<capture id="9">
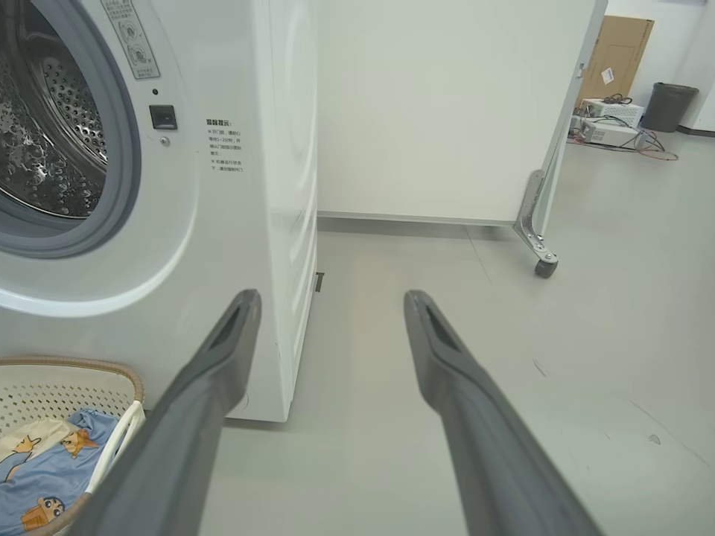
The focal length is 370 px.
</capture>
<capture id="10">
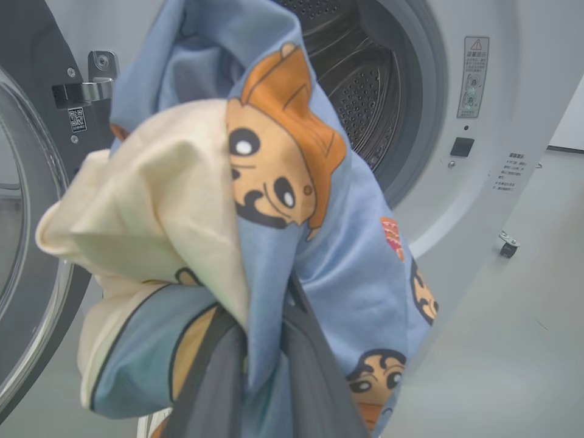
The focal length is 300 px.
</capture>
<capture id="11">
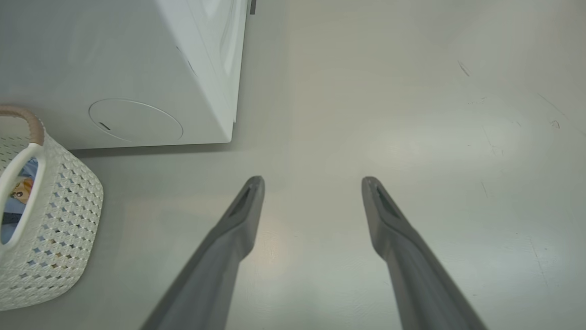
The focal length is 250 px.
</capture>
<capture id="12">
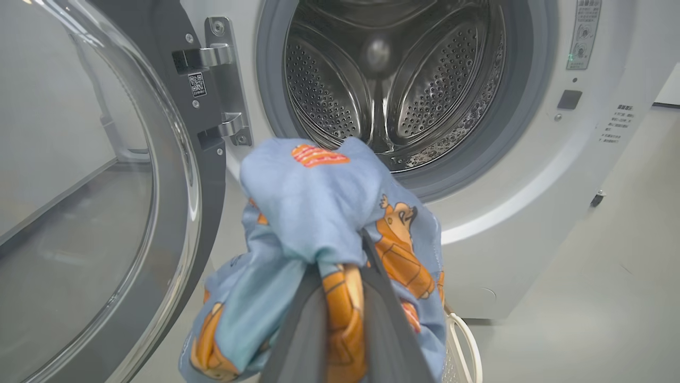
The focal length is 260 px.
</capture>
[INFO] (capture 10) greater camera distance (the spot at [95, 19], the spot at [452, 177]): spot at [452, 177]
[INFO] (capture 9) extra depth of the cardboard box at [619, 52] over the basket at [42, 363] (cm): 276
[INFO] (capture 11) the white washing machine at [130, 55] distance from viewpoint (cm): 25
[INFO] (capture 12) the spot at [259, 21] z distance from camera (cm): 27
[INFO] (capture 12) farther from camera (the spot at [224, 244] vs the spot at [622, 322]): spot at [622, 322]
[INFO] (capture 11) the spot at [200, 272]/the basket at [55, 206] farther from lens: basket at [55, 206]
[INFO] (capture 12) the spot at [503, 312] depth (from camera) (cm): 54
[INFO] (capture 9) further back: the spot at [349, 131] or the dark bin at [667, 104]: dark bin at [667, 104]
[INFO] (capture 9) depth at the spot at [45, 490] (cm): 40
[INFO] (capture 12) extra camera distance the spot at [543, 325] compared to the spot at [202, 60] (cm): 32
